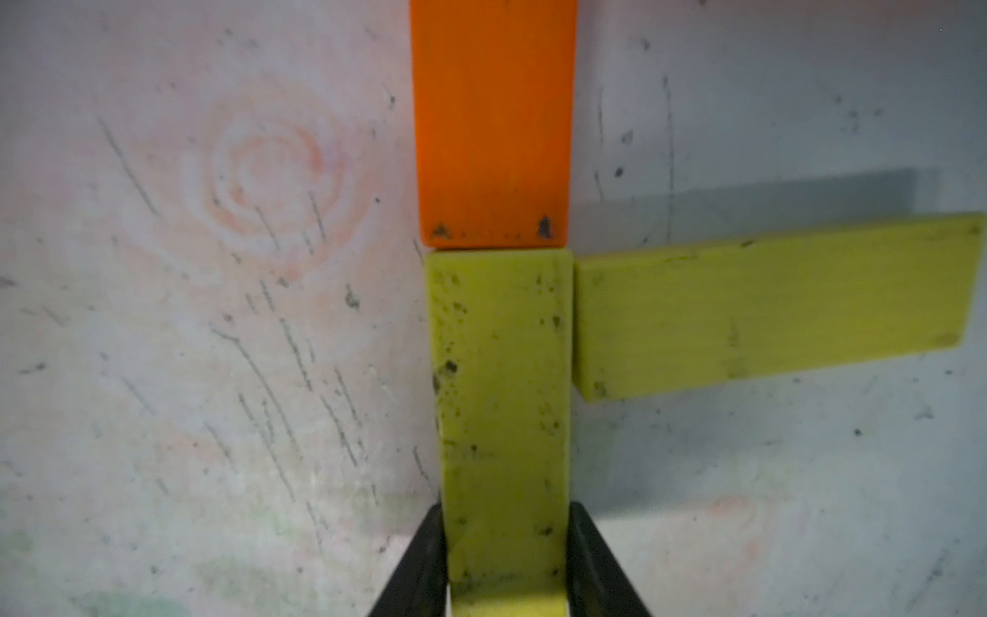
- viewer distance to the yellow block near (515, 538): 8 cm.
